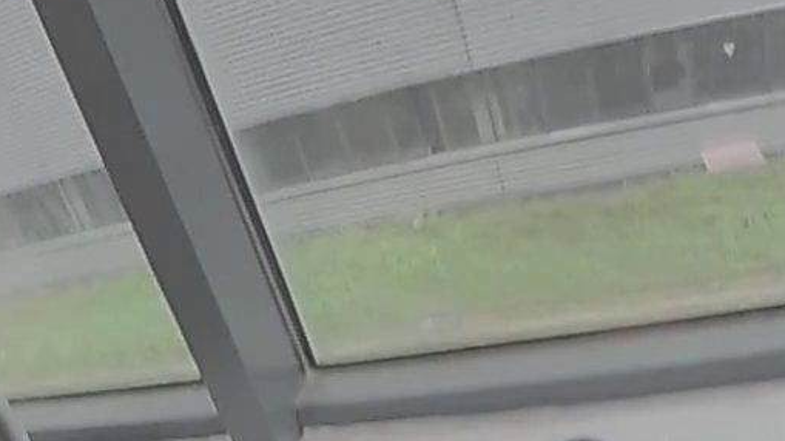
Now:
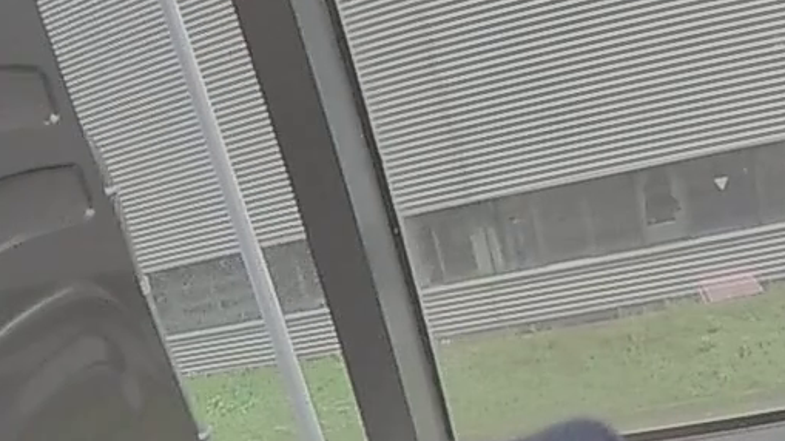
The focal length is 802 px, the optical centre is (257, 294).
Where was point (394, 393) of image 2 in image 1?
[211, 307]
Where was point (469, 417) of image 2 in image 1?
[326, 324]
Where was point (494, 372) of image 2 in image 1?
[346, 278]
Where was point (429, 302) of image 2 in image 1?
[271, 206]
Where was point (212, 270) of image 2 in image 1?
[53, 179]
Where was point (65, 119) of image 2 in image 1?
out of view
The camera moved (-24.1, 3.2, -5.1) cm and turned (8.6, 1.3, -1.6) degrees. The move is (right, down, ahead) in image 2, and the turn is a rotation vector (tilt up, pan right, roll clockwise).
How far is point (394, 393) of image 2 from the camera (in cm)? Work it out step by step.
Same point in image 1: (211, 307)
Lens distortion: small
With the camera's turn undone = (211, 307) rotated by (-8.6, -1.3, 1.6) degrees = (190, 427)
Disparity in x = 190 - 394 = -204 px
Pixels from centre = 190 - 257 = -67 px
Depth = (focal length * move right - pixels from centre * move ahead) / disparity = (802 * (-24.1) - (-67) * (-5.1)) / (-204) = (-19328.2 - 341.7) / (-204) = -19669.9 / (-204) = 96.4 cm
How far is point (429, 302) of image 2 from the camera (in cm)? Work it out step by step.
Same point in image 1: (271, 206)
Lens distortion: small
With the camera's turn undone = (271, 206) rotated by (-8.6, -1.3, 1.6) degrees = (254, 327)
Disparity in x = 254 - 429 = -175 px
Pixels from centre = 254 - 257 = -3 px
Depth = (focal length * move right - pixels from centre * move ahead) / disparity = (802 * (-24.1) - (-3) * (-5.1)) / (-175) = (-19328.2 - 15.3) / (-175) = -19343.5 / (-175) = 110.5 cm
